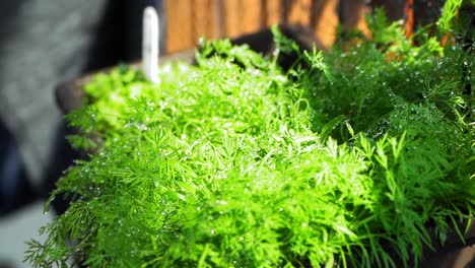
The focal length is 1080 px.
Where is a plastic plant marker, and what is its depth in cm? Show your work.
Position in the image: (150, 44)
Edges: (149, 6), (151, 81)
Size in pixels = sqrt((151 - 149)^2 + (81 - 6)^2) = 75 px
Actual size: about 7.5 cm
Depth = focal length * actual size / size in pixels = 1080 * 7.5 / 75 = 108.0 cm
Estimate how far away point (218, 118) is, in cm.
85.9
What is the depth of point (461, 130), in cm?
76.6
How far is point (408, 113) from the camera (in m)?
0.766
